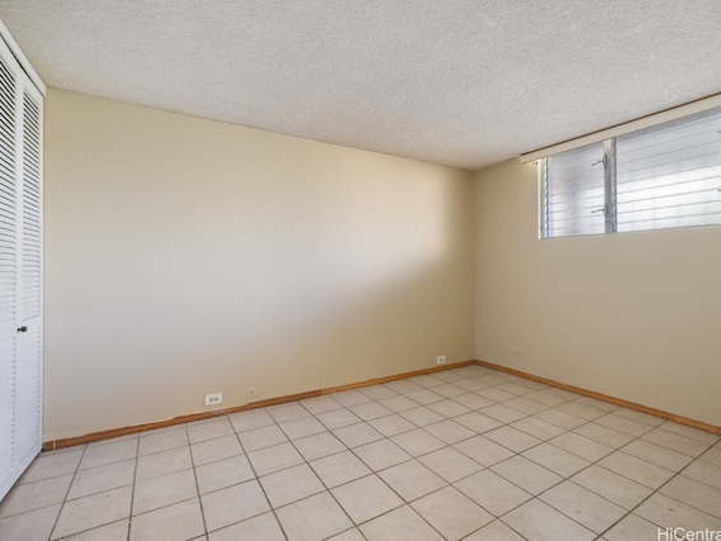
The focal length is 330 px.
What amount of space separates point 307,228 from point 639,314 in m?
3.18

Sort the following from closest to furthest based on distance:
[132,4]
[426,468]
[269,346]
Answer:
[132,4]
[426,468]
[269,346]

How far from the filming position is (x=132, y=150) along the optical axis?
2.55 metres

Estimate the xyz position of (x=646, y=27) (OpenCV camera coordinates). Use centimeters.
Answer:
(154, -131, 179)

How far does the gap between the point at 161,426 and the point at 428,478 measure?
2116 mm

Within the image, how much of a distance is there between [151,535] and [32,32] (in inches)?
108

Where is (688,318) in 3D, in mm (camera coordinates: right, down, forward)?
(2699, 396, 2758)

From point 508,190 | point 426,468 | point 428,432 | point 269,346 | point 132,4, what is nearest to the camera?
point 132,4

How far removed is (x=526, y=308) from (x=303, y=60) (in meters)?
3.46

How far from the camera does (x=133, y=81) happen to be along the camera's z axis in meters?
2.27

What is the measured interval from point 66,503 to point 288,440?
1.28 meters

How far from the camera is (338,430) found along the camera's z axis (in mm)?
2668

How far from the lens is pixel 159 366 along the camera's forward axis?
2.65 meters

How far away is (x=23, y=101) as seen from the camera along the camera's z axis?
1981mm

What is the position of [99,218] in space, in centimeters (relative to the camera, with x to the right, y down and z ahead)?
(-197, -39, 246)

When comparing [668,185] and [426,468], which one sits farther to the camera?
[668,185]

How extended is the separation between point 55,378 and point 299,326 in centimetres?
185

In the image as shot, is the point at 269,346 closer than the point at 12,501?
No

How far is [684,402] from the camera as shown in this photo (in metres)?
2.77

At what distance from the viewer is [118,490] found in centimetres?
189

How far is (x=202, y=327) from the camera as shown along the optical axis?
9.24 ft

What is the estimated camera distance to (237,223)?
296 cm

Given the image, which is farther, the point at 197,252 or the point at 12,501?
the point at 197,252
